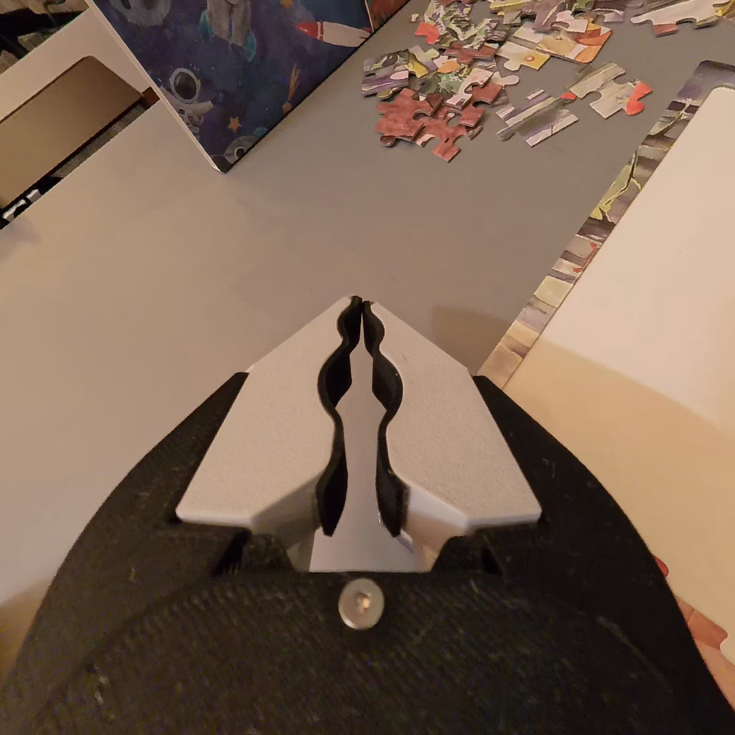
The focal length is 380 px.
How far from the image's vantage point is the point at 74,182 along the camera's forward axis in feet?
0.881

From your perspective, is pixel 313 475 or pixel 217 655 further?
pixel 313 475

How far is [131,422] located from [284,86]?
0.740ft

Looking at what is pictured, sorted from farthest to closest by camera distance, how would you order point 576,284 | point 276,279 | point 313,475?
1. point 276,279
2. point 576,284
3. point 313,475

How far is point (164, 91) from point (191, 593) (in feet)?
0.800

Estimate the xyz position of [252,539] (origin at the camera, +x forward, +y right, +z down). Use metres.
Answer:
(0.064, -0.019, 0.027)

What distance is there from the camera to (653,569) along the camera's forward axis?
0.060 metres

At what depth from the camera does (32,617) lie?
18.4 centimetres

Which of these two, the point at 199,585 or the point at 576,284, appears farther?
the point at 576,284

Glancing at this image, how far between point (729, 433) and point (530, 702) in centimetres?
16.6

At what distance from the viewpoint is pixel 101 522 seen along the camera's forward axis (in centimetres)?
6.5

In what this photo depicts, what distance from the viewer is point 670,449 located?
15.5 centimetres

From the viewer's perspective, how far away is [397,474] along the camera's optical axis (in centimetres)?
7.3

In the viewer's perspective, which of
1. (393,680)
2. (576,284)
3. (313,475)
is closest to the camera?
(393,680)

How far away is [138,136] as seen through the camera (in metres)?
0.272

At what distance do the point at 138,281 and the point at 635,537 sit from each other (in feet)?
0.858

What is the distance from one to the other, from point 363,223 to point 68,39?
1.205 feet

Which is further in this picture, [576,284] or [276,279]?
[276,279]

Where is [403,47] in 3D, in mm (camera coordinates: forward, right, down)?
(249, 25, -222)

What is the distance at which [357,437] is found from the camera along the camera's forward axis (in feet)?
0.590

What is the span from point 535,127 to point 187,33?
7.66 inches

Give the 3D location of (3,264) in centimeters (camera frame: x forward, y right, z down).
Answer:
(25.7, -24.8, -7.2)

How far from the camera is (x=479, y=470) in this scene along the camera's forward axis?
0.243 feet
